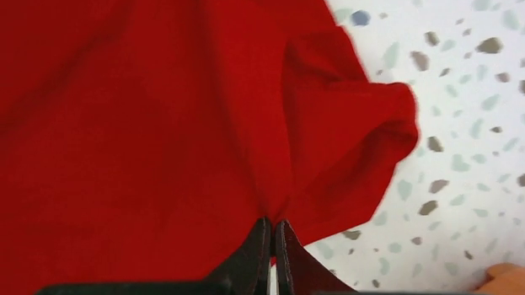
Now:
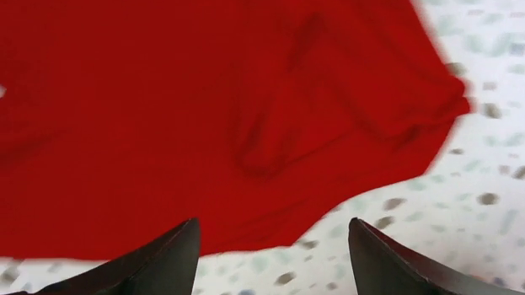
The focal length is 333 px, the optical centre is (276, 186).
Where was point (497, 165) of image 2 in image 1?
out of view
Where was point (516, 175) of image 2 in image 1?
out of view
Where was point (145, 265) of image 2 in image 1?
on the gripper
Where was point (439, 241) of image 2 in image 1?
[490, 228]
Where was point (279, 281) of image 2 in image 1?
hidden
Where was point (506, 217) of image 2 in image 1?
out of view
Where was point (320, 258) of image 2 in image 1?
[374, 247]
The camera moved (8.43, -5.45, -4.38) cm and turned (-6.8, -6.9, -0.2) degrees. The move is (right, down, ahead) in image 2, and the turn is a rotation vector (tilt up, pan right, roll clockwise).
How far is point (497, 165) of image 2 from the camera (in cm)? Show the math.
Match in image 1: out of view, so can't triangulate
Depth by eye: about 33.3 cm
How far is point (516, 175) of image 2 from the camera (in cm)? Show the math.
Match in image 1: out of view, so can't triangulate
Depth by eye: about 33.9 cm
